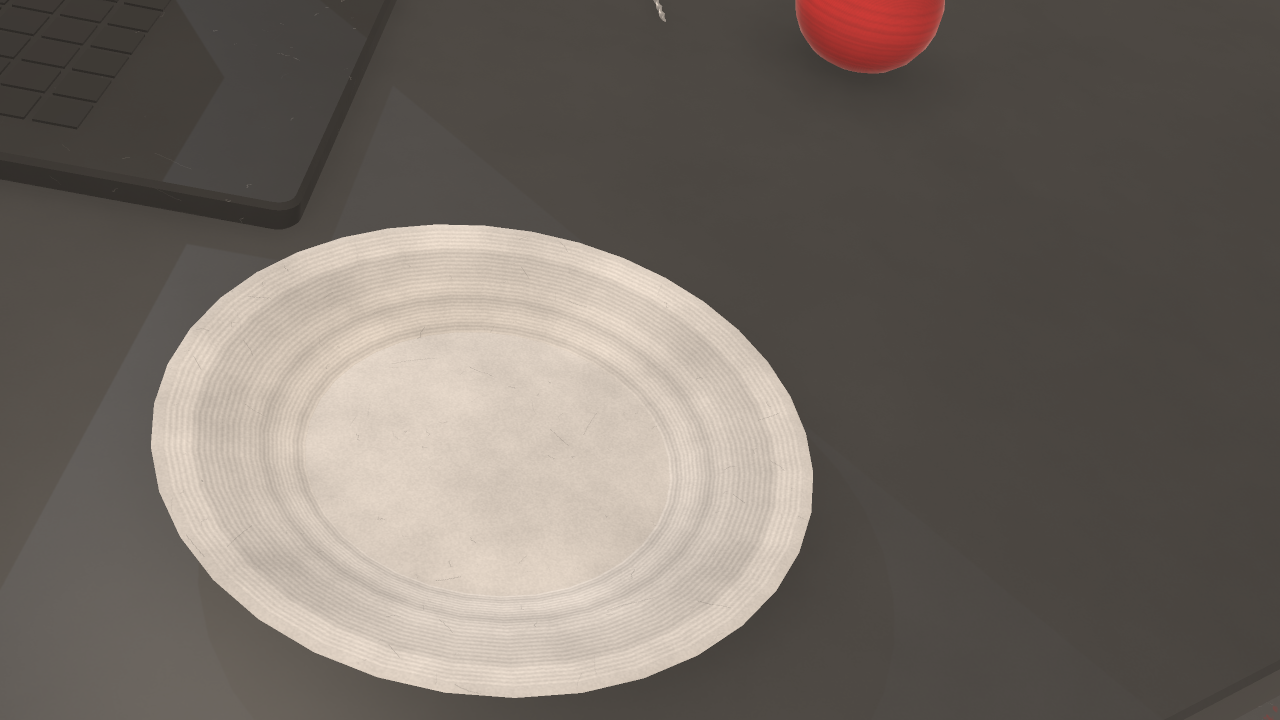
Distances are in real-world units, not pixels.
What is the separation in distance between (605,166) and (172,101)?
0.171 m

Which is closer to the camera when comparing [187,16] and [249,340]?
[249,340]

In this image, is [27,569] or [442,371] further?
[442,371]

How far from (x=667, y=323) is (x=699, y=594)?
117 mm

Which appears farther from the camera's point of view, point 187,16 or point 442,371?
point 187,16

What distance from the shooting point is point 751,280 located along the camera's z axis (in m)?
0.511

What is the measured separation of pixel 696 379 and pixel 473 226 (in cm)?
10.0

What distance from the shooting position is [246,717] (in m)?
0.333

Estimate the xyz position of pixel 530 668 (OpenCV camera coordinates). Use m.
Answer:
(-0.028, 0.079, 0.341)

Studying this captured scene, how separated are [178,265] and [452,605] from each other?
0.570 feet

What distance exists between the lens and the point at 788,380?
1.543 ft

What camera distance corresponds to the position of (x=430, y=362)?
437 mm

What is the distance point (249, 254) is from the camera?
18.39 inches

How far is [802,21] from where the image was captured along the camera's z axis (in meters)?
0.638

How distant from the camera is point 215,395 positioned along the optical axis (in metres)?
0.394

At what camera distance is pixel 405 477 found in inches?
15.64

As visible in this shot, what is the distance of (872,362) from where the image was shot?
0.487 m

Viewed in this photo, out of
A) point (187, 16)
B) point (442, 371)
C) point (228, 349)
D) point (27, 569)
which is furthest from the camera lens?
point (187, 16)

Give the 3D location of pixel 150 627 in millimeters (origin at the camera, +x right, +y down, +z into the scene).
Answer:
(-128, 70, 347)

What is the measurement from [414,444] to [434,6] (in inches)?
11.54

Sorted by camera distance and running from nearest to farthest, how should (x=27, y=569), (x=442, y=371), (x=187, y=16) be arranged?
(x=27, y=569), (x=442, y=371), (x=187, y=16)

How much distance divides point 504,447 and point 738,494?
0.074m

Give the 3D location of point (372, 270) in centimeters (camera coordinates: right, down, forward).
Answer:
(-9.1, -3.0, 45.1)
